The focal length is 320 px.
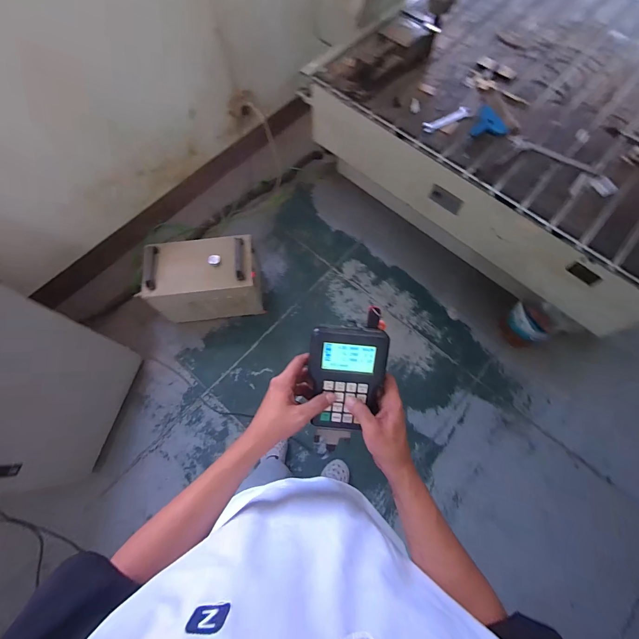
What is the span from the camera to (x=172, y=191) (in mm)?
1759

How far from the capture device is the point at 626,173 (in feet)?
3.526

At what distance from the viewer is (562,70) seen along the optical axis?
4.018ft

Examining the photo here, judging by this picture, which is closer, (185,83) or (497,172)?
(497,172)

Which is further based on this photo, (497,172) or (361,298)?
(361,298)

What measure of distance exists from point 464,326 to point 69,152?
1972 mm

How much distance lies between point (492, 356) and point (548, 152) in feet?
3.027

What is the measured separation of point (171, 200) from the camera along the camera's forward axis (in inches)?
70.61

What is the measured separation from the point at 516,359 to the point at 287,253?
131.5 cm

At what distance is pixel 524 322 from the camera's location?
56.62 inches

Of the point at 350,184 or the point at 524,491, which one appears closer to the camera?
the point at 524,491

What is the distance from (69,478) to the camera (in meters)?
1.252

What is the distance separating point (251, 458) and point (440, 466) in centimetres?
128.7

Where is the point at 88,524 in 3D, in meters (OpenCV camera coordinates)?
(-0.935, 0.833, 1.317)

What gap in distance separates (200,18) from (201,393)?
1610mm

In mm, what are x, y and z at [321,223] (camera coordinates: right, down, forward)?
(12, -571, 1935)

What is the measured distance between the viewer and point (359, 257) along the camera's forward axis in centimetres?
183.1

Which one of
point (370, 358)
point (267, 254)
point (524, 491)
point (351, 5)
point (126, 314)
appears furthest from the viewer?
point (267, 254)

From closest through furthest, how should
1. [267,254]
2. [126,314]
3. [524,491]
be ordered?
[524,491] < [126,314] < [267,254]

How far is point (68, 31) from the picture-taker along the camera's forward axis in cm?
112.9

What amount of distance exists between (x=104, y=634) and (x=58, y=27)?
1.677 meters

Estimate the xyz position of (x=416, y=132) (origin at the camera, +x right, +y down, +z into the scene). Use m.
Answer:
(0.335, -0.644, 1.120)

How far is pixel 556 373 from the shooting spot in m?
1.553
